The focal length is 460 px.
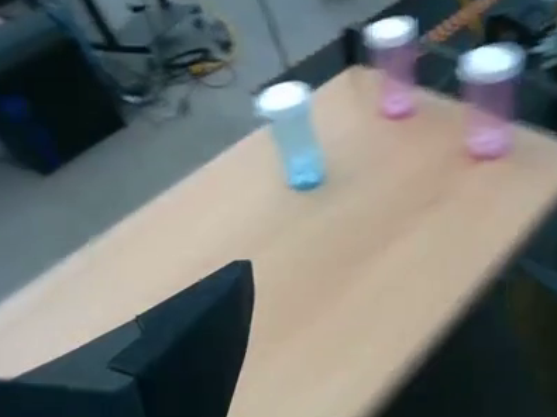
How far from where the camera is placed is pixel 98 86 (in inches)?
88.18

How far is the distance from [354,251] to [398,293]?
1.37 inches

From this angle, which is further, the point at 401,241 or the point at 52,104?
the point at 52,104

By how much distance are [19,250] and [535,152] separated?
2.070 m

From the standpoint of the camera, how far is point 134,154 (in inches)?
87.17

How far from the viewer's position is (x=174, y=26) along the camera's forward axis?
2.906 m

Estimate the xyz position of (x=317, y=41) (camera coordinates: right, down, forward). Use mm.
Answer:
(225, -937, 2537)

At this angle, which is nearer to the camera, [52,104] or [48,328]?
[48,328]

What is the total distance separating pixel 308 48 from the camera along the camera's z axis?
2.499 meters

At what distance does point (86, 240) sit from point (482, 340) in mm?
1783

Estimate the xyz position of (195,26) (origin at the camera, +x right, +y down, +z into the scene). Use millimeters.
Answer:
(-521, -1169, 2989)

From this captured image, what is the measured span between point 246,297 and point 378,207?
16.9cm

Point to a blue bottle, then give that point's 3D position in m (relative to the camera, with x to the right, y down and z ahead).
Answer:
[291, 138], at (0.008, -0.038, 0.253)

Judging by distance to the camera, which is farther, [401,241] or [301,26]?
[301,26]

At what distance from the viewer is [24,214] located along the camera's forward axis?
210.7cm

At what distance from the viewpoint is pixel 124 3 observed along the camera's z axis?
11.146 feet

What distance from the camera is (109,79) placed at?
2.357 metres

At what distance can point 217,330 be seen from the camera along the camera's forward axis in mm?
84
